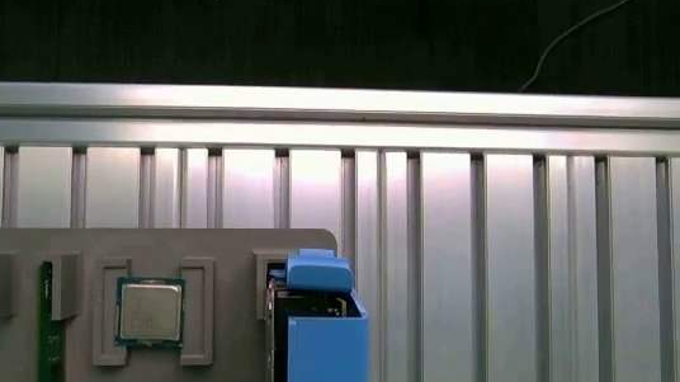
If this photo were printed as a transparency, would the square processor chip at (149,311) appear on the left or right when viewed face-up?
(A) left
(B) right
(A) left
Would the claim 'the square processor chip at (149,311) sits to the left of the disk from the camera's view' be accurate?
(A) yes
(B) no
(A) yes
